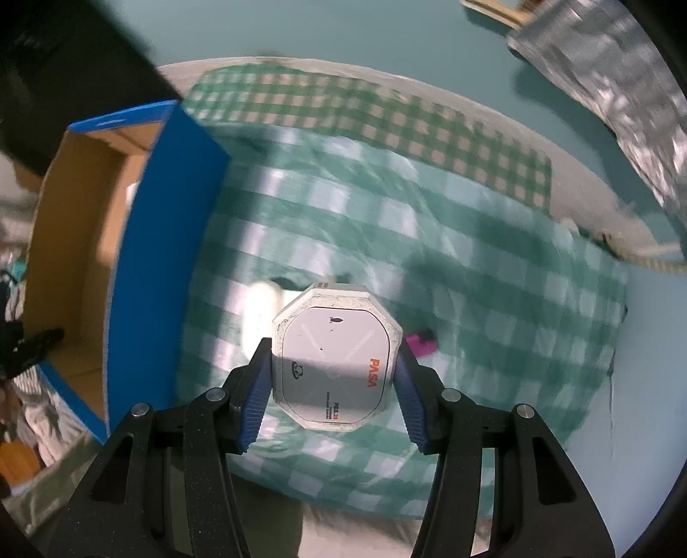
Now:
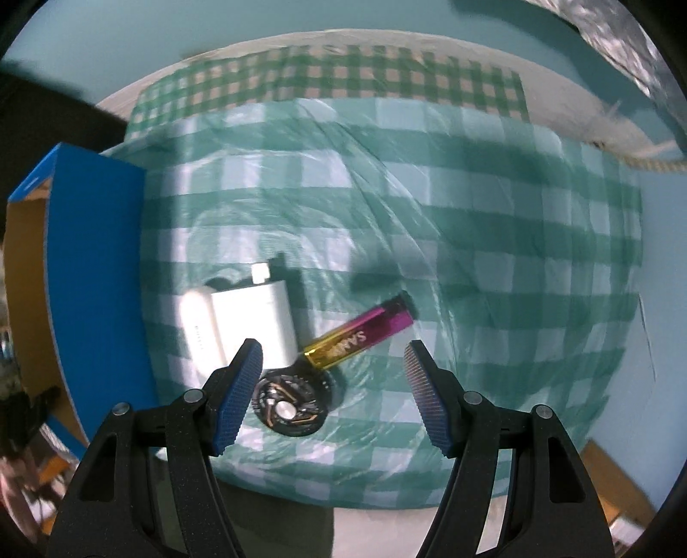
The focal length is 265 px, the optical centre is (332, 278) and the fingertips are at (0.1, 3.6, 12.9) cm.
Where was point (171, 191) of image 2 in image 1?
[256, 188]
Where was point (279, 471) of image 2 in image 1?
[279, 462]
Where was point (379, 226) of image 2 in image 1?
[428, 273]
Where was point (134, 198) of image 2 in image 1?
[215, 180]
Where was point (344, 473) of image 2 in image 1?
[339, 471]
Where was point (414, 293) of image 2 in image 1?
[440, 330]
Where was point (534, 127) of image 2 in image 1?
[555, 223]
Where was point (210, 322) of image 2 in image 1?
[274, 315]
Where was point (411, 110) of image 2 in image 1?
[471, 189]
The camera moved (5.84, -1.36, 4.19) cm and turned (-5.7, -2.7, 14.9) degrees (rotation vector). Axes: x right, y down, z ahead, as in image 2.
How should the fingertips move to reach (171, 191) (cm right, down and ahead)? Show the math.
Same point in image 1: (256, 188)
Lens distortion: too large to triangulate
Depth ≈ 20.1 cm
Right of the camera ≈ -14.8 cm
Down from the camera ≈ -8.0 cm
Offset = (right, down, depth) − fingertips = (-14.8, -8.0, 20.1) − (0.1, 3.6, 12.9) = (-14.9, -11.6, 7.2) cm
If I closed now, would that point be between the fingertips? no
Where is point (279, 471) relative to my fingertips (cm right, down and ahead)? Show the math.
Same point in image 1: (279, 462)
Lens distortion: too large to triangulate
Depth ≈ 21.2 cm
Right of the camera ≈ -5.4 cm
Down from the camera ≈ 19.6 cm
Offset = (right, down, depth) − fingertips = (-5.4, 19.6, 21.2) − (0.1, 3.6, 12.9) = (-5.5, 16.0, 8.3) cm
If I closed now, would that point be between the fingertips? no
